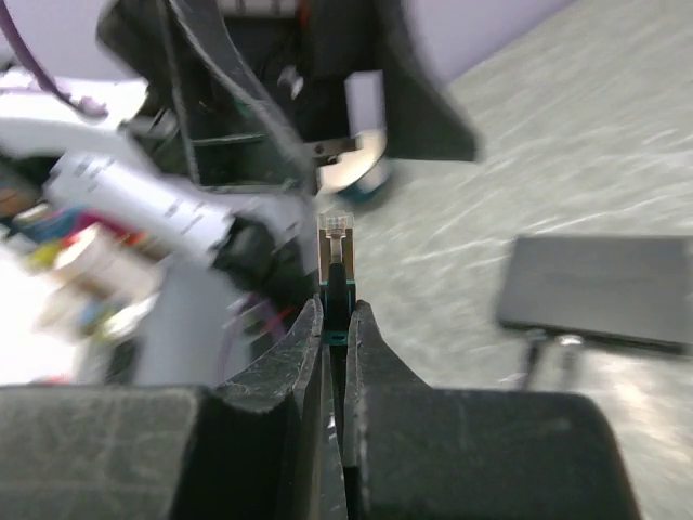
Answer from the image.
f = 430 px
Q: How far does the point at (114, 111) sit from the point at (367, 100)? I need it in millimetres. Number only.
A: 483
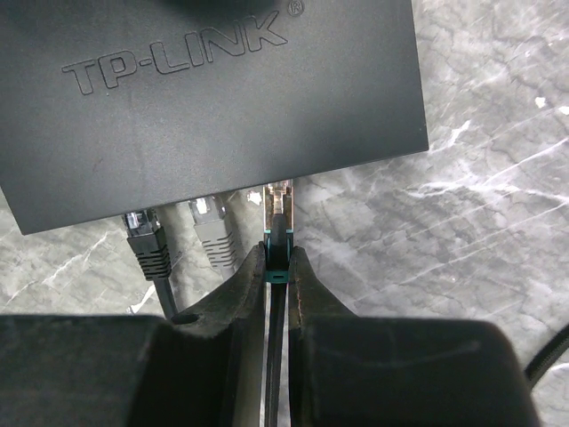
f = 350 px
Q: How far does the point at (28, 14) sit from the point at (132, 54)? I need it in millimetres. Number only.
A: 36
